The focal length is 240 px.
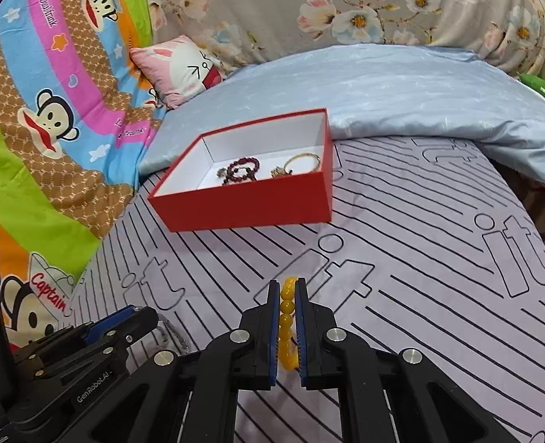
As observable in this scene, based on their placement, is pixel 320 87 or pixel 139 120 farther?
pixel 139 120

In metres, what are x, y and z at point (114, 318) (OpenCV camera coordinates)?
(-0.128, 0.075, 0.155)

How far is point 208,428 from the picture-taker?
0.04 metres

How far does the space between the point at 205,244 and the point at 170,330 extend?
11.4 centimetres

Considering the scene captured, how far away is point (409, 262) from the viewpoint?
195mm

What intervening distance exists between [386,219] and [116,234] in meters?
0.43

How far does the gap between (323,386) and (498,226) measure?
0.837ft

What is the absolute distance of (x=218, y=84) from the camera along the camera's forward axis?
1.01m

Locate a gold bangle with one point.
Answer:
(304, 161)

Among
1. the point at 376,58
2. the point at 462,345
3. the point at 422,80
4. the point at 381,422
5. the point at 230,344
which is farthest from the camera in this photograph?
the point at 376,58

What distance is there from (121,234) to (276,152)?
30.8cm

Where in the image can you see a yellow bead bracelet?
[286,326]

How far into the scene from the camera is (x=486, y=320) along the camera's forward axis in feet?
0.42

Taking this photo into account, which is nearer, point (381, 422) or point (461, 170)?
point (381, 422)

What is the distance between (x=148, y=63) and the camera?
74.2 centimetres

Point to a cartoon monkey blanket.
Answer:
(49,120)

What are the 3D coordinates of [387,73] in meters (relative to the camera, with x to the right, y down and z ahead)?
(0.320, -0.426, 0.549)

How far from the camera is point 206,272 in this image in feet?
0.85

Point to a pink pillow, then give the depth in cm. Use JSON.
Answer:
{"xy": [184, 68], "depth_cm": 81.9}

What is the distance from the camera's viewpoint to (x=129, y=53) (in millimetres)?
686

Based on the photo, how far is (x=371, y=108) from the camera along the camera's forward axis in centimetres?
37.4
